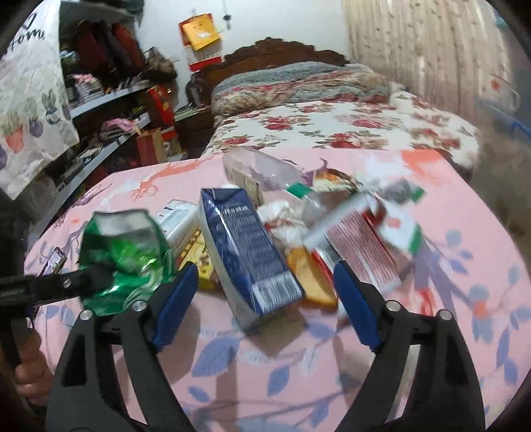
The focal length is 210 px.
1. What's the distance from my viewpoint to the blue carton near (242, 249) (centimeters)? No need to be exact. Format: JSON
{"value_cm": 15}
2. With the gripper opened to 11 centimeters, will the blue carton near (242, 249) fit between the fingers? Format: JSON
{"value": true}
